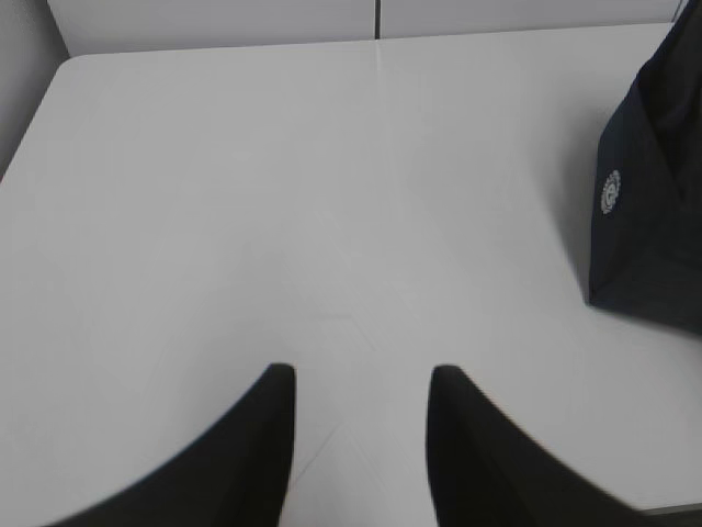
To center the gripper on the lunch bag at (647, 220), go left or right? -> right
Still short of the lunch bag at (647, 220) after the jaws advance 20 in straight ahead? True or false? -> false
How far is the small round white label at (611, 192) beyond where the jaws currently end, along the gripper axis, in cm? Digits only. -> 30.7
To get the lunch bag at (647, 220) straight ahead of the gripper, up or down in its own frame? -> down
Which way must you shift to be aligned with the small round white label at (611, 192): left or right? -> right
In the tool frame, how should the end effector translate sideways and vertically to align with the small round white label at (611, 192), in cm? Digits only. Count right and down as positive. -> (19.6, 3.6)
